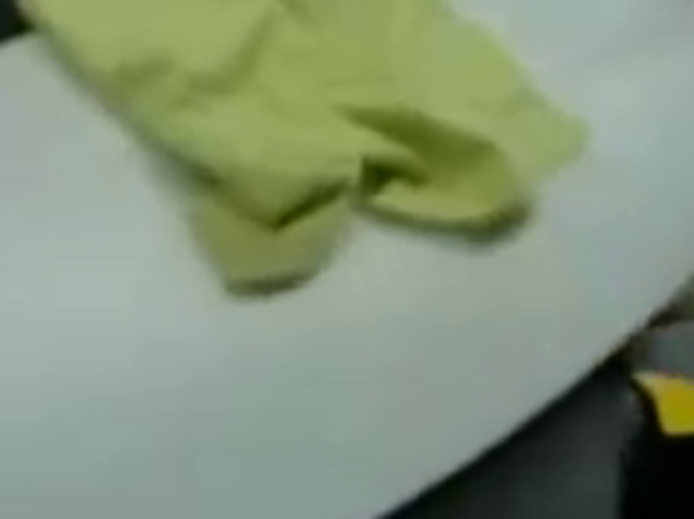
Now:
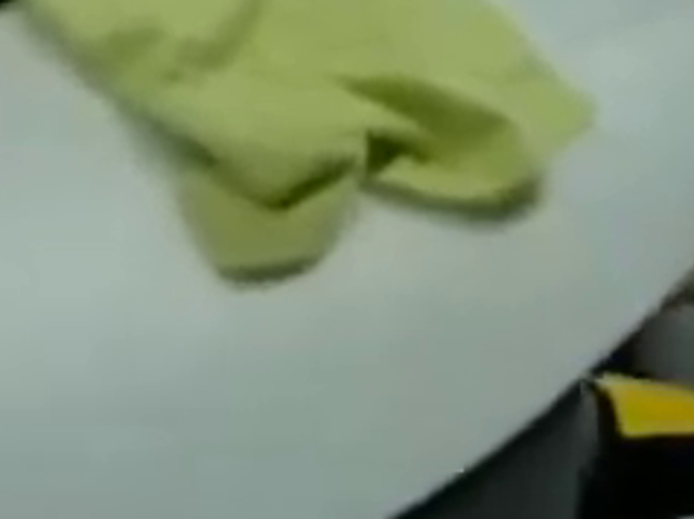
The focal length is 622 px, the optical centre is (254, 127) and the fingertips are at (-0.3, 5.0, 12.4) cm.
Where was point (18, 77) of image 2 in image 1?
[36, 101]
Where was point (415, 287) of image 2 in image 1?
[407, 303]
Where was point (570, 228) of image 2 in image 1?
[558, 249]
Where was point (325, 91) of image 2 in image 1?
[325, 120]
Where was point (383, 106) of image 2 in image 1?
[380, 134]
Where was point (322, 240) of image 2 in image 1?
[315, 257]
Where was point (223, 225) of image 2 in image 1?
[228, 243]
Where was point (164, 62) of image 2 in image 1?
[175, 91]
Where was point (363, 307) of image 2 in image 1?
[355, 322]
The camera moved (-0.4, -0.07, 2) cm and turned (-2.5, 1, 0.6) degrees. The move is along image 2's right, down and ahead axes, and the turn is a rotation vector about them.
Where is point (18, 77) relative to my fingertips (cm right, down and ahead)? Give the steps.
In image 1: (36, 101)
Lens distortion: small
Without the rotation = (36, 101) rotated by (2.5, -1, -0.6) degrees = (23, 76)
Disparity in x = 23 − 18 = 5 px, too small to triangulate
Depth by eye ≈ 28.5 cm
Right of the camera ≈ -11.4 cm
Down from the camera ≈ -2.4 cm
Offset = (right, down, depth) − fingertips = (-11.4, -2.4, 28.5) − (-0.3, 5.0, 12.4) = (-11.1, -7.4, 16.1) cm
Between the fingers? no
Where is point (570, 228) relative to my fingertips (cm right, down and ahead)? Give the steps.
In image 1: (558, 249)
Lens distortion: large, but it mostly cancels out here
Without the rotation = (558, 249) rotated by (2.5, -1, -0.6) degrees = (544, 217)
Disparity in x = 544 − 570 = -26 px
Pixels from centre = 544 − 254 = 290 px
Depth = (focal length × move right − pixels from centre × move ahead) / disparity = (622 × (-0.4) − 290 × 2) / (-26) = (-248.8 − 580) / (-26) = -828.8 / (-26) = 31.9 cm
Right of the camera ≈ 18.0 cm
Down from the camera ≈ 5.8 cm
Offset = (right, down, depth) − fingertips = (18.0, 5.8, 31.9) − (-0.3, 5.0, 12.4) = (18.3, 0.8, 19.5) cm
Between the fingers? no
